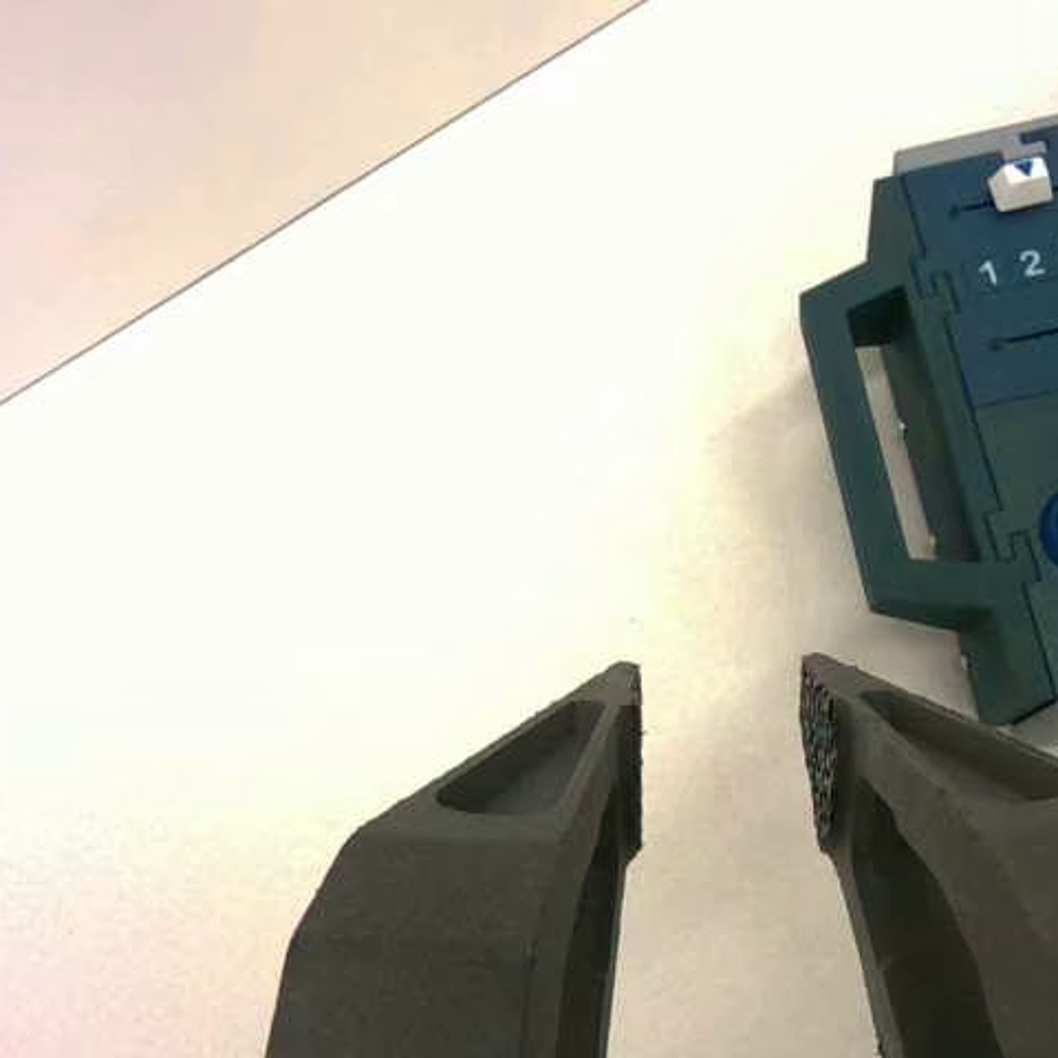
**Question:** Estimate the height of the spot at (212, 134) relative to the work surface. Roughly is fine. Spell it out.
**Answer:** sixty-six millimetres

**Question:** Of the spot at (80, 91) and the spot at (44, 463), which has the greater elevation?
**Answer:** the spot at (80, 91)

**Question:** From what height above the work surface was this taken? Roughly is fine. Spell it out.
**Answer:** three hundred ninety-four millimetres

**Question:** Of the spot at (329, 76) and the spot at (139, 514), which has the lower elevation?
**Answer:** the spot at (139, 514)

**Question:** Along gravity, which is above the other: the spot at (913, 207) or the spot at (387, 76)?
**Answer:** the spot at (913, 207)

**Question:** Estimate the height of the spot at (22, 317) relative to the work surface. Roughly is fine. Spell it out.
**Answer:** thirty-seven millimetres

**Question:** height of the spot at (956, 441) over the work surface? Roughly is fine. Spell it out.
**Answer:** eighty-seven millimetres

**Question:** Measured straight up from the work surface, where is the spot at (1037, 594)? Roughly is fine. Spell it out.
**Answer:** eighty-seven millimetres

